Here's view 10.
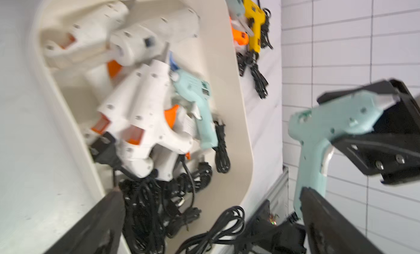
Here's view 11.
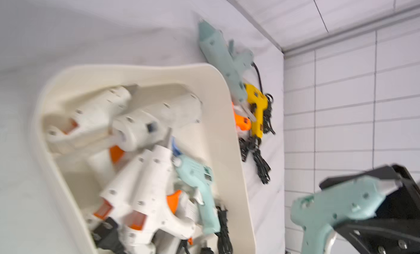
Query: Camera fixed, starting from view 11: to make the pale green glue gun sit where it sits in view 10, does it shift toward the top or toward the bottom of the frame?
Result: toward the top
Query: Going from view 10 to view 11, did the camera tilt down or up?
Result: up
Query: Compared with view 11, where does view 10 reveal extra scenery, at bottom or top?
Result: bottom
